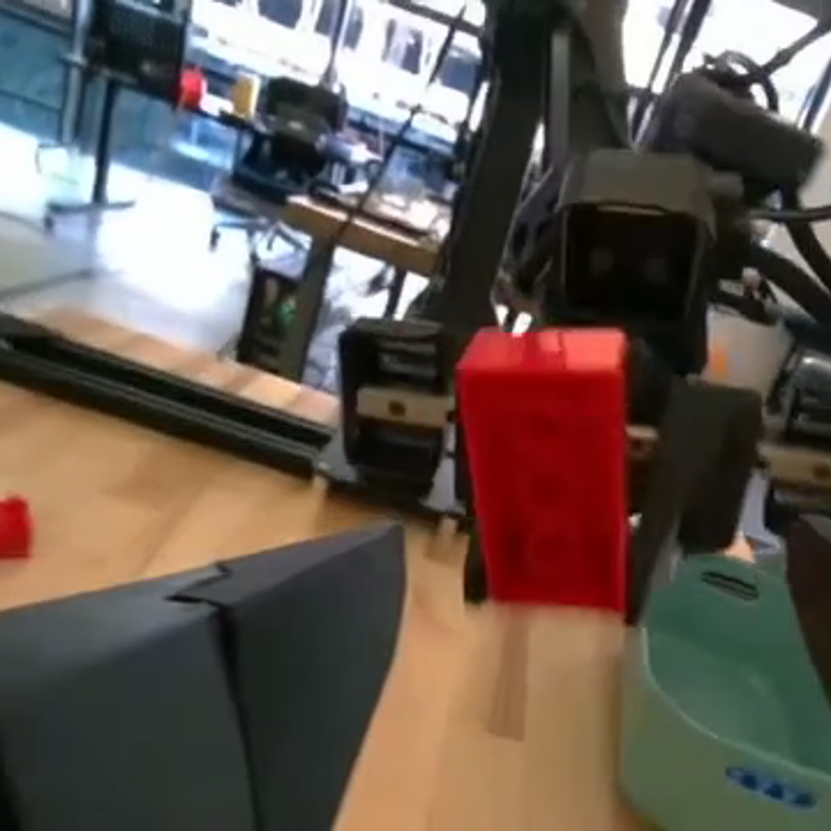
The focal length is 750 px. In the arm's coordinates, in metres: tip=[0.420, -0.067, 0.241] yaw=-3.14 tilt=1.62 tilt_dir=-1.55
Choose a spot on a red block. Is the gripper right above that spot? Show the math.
Red block: pixel (538, 379)
Spot straight below the gripper: below the picture
Gap right in the picture ~ -0.013 m
Gap up in the picture ~ 0.043 m
Picture right, in the arm's axes = (cos(yaw), sin(yaw)) = (cos(-3.14), sin(-3.14)) = (-1.000, -0.002)
Picture up, in the arm's axes = (-sin(yaw), cos(yaw)) = (0.002, -1.000)
Move = gap right * picture right + gap up * picture up = -0.013 * (-1.000, -0.002) + 0.043 * (0.002, -1.000) = (0.013, -0.043) m
Target = tip + move = (0.420, -0.067) + (0.013, -0.043) = (0.433, -0.110) m
Distance to move = sqrt(0.013**2 + (-0.043)**2) = 0.045 m
Lined up (within 0.02 m)? 0.045 >= 0.02, so no
